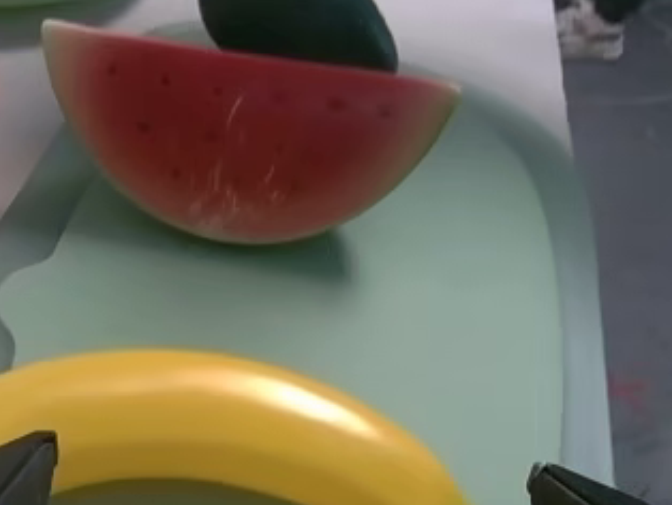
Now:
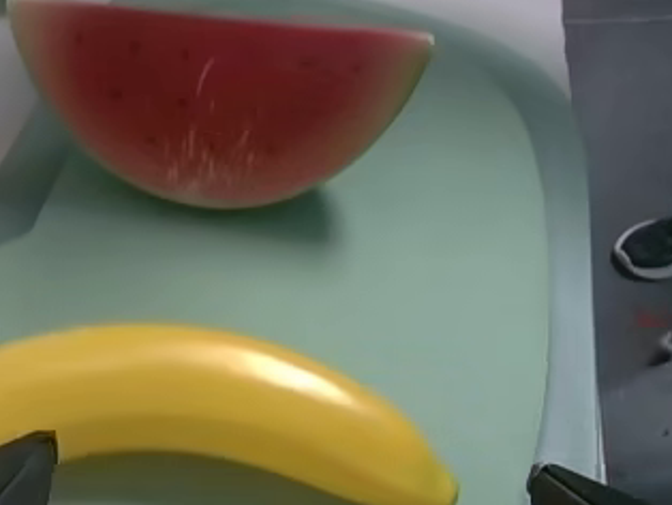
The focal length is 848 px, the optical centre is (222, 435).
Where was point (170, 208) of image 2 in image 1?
[189, 242]
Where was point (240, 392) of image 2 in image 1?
[270, 422]
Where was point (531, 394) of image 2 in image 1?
[547, 440]
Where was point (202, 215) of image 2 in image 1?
[221, 250]
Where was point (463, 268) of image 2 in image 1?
[477, 314]
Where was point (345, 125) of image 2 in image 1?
[370, 167]
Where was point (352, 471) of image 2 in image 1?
out of view
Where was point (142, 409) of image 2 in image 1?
[170, 435]
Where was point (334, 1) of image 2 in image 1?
hidden
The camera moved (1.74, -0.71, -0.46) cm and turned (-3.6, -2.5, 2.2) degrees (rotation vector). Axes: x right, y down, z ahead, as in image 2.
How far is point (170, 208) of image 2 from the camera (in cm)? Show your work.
Same point in image 1: (189, 242)
Lens distortion: small
Without the rotation = (189, 242) rotated by (3.6, 2.5, -2.2) degrees = (217, 186)
Disparity in x = 217 - 170 = 47 px
Pixels from centre = 217 - 222 = -5 px
Depth = (focal length * move right - pixels from centre * move ahead) / disparity = (848 * 1.74 - (-5) * (-0.46)) / 47 = (1475.52 - 2.3) / 47 = 1473.22 / 47 = 31.3 cm
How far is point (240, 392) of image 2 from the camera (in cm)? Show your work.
Same point in image 1: (270, 422)
Lens distortion: small
Without the rotation = (270, 422) rotated by (3.6, 2.5, -2.2) degrees = (306, 366)
Disparity in x = 306 - 240 = 66 px
Pixels from centre = 306 - 222 = 84 px
Depth = (focal length * move right - pixels from centre * move ahead) / disparity = (848 * 1.74 - 84 * (-0.46)) / 66 = (1475.52 - (-38.64)) / 66 = 1514.16 / 66 = 22.9 cm
